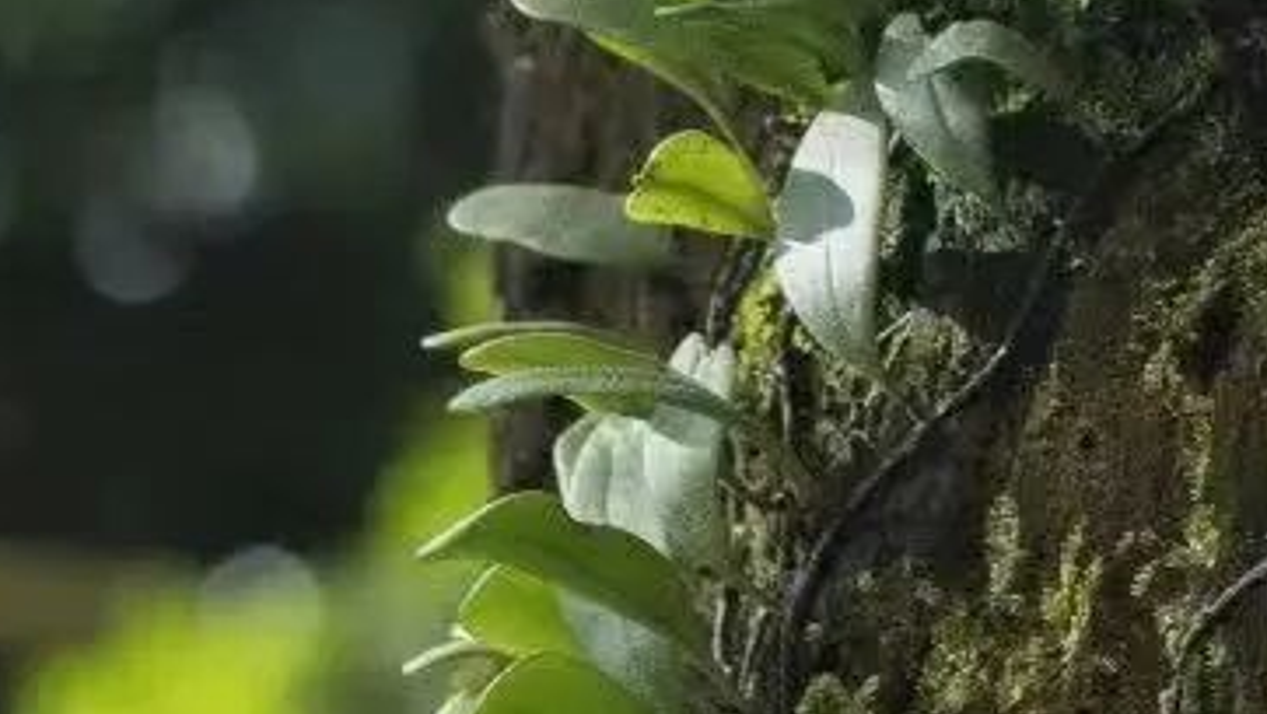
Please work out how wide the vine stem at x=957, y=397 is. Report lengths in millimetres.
3 mm
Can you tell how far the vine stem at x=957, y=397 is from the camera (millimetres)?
746 mm
